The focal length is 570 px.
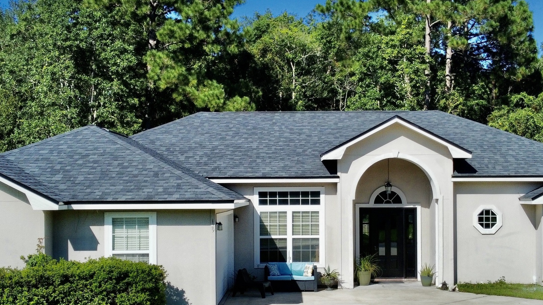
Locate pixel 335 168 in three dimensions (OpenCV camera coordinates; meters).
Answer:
(1.84, 0.45, 16.04)

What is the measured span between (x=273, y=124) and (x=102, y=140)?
6625 millimetres

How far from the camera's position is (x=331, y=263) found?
615 inches

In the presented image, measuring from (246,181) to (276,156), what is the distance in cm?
170

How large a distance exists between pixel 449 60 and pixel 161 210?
27336 millimetres

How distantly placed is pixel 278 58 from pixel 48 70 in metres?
15.8

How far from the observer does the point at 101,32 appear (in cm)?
2685

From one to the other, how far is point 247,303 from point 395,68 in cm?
2124

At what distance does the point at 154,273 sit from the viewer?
1079 centimetres

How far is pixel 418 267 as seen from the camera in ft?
55.0

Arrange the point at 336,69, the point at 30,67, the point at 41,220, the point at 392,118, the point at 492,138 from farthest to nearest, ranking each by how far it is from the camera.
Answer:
the point at 336,69
the point at 30,67
the point at 492,138
the point at 392,118
the point at 41,220

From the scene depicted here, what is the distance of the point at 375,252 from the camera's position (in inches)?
671

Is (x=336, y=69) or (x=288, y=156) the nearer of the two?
(x=288, y=156)

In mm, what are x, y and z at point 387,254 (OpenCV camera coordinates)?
(3583, 3139, 17067)

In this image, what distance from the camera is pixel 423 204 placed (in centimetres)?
1682

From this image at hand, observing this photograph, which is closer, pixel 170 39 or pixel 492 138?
pixel 492 138

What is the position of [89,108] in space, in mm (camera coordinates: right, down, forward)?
(-8516, -2004, 27369)

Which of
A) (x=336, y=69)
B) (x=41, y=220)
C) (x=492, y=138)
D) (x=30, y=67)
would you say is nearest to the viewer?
(x=41, y=220)

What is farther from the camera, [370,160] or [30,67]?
[30,67]

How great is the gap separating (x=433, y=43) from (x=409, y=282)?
23365 mm

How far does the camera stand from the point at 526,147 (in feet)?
59.5

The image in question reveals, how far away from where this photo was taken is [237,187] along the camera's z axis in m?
16.0

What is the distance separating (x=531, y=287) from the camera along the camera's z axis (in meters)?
15.3
